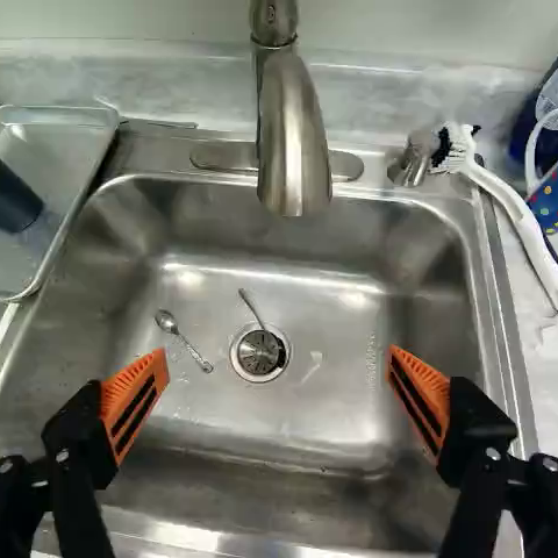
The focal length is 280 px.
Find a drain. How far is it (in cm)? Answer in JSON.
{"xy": [259, 353], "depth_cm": 53.6}
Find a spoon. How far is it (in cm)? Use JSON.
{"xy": [164, 319], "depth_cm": 54.1}
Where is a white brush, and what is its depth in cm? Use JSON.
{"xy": [458, 162], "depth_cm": 38.3}
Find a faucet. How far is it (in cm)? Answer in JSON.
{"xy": [293, 186], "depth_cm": 17.8}
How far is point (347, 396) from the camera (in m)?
0.499
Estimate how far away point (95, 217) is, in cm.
41.3
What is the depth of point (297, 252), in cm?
53.4
